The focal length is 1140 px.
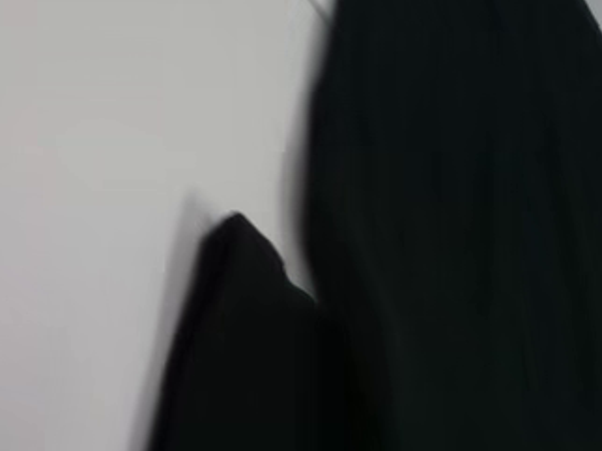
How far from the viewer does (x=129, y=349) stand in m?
0.24

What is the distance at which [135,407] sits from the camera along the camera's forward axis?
0.787 feet

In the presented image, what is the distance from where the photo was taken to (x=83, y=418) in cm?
22.6

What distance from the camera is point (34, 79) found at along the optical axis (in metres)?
0.25

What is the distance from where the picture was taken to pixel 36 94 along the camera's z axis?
0.25m

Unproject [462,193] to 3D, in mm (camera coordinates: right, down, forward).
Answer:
(61, -12, 429)

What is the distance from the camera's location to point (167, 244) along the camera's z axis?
0.27 metres

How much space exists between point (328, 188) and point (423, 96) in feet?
0.34

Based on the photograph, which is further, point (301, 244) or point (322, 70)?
point (322, 70)

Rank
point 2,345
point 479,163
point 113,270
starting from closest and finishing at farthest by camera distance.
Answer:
point 2,345 < point 113,270 < point 479,163

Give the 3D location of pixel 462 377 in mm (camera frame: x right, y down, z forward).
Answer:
(52, 49, 370)

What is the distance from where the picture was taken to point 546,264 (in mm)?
480

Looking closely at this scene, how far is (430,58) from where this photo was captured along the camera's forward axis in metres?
0.45

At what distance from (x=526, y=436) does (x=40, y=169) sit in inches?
8.85

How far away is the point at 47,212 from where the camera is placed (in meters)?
0.24

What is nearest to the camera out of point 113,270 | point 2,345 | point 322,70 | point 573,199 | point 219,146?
point 2,345

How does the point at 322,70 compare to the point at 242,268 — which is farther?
the point at 322,70

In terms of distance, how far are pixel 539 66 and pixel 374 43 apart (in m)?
0.18

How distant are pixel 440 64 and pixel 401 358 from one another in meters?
0.18

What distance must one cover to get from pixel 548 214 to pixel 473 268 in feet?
0.34

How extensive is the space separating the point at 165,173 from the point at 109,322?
0.05 m

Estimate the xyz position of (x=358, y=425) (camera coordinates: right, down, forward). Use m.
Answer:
(0.014, 0.051, 0.289)

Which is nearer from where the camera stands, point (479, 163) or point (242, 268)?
point (242, 268)
